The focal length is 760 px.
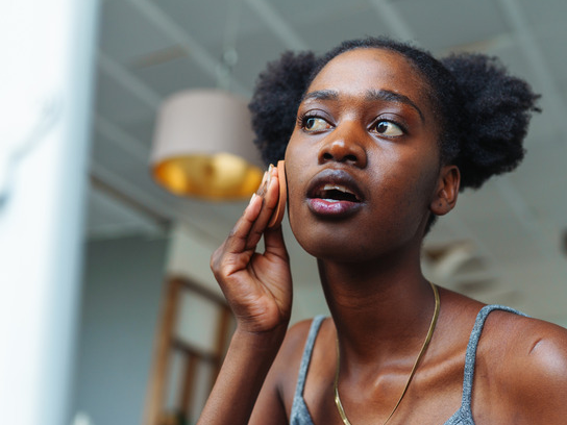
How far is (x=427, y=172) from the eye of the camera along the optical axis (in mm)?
880

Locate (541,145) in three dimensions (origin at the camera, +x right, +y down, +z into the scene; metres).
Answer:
(1.54, -0.40, 4.49)

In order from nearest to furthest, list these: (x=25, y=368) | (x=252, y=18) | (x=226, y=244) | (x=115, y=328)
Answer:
(x=25, y=368) → (x=226, y=244) → (x=252, y=18) → (x=115, y=328)

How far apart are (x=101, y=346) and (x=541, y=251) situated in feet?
12.5

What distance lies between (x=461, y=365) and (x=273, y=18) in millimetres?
3030

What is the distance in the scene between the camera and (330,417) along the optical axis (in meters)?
0.96

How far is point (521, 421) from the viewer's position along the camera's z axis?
0.80 metres

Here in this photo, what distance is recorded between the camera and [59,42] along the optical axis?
644mm

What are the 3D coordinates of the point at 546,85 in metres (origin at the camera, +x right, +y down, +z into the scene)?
(1.38, -0.66, 3.95)

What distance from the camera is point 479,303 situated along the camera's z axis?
93 cm

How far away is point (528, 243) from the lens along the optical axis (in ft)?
19.7

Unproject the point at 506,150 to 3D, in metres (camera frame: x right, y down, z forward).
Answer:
(0.30, -0.08, 1.02)

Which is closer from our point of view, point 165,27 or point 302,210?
point 302,210

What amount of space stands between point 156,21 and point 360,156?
314cm

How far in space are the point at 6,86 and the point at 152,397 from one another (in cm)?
576

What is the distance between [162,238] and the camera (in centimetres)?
672

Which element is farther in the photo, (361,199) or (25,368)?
(361,199)

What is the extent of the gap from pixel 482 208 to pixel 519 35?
6.67 feet

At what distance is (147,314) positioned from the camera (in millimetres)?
6572

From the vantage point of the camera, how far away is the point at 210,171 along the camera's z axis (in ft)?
12.1

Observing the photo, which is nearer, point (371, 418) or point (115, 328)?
point (371, 418)

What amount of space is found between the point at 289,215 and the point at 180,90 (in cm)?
359

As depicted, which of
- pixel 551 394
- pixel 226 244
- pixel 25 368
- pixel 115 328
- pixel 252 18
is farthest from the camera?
pixel 115 328
